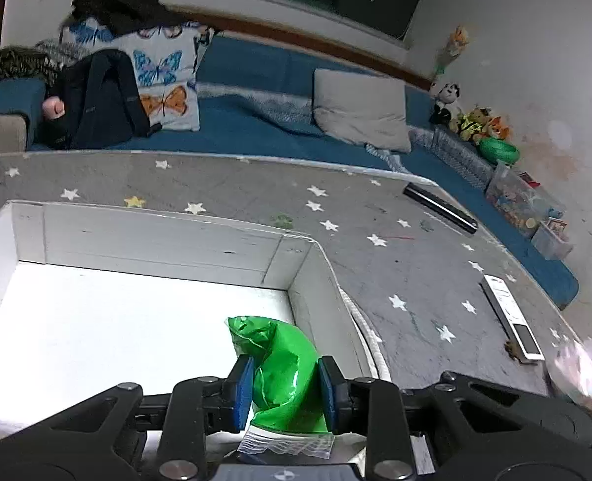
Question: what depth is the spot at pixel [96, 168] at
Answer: approximately 44.9cm

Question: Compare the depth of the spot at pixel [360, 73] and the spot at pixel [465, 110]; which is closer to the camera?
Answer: the spot at pixel [360, 73]

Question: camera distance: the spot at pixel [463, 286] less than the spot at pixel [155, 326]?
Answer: no

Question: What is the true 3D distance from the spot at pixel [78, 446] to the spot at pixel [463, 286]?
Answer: approximately 53.0cm

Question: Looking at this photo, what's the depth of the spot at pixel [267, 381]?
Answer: approximately 13.3cm

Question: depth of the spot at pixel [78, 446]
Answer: approximately 5.6cm

